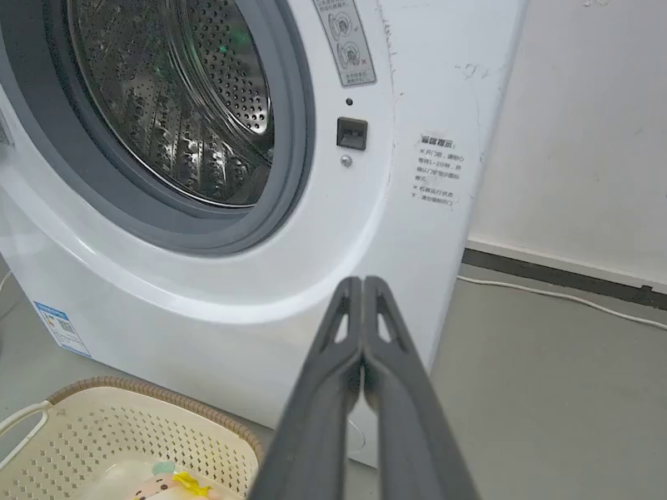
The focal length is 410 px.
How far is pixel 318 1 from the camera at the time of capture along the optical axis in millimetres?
261

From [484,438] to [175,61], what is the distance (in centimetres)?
64.1

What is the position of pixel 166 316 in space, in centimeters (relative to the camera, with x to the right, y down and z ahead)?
(-20.3, 8.1, 50.4)

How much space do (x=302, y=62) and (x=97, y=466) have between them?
58.0 cm

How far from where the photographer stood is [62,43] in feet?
1.436

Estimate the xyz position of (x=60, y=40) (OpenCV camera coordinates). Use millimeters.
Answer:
(-283, -218, 434)

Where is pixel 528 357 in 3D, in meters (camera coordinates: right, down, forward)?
(0.351, 0.194, 0.712)

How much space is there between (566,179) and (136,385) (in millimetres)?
775

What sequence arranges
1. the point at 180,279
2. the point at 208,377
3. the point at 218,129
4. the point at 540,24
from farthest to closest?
1. the point at 540,24
2. the point at 208,377
3. the point at 180,279
4. the point at 218,129

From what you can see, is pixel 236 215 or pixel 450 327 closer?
pixel 236 215

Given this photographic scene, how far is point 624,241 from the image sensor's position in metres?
0.754

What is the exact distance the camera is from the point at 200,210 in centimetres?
50.5

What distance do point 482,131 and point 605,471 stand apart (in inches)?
23.08

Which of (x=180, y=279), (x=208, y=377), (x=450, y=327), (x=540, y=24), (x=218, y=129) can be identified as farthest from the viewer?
(x=450, y=327)

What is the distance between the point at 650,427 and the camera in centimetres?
60.2

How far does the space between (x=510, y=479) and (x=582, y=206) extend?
0.508 meters

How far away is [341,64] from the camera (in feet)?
0.908

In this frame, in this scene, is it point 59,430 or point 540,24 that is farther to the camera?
point 540,24

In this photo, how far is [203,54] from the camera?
1.321 feet

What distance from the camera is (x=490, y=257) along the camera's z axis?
87.9 centimetres

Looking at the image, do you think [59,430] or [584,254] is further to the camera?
[584,254]

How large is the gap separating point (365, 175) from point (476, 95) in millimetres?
102

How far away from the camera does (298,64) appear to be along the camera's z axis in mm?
291
